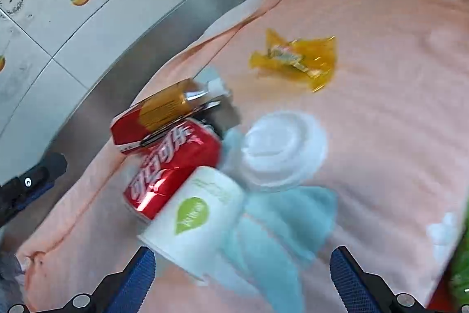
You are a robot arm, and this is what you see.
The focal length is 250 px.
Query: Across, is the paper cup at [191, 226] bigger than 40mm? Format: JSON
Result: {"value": true}
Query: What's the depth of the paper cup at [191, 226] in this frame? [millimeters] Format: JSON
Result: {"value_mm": 187}
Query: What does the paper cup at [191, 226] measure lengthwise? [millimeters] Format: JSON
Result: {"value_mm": 83}
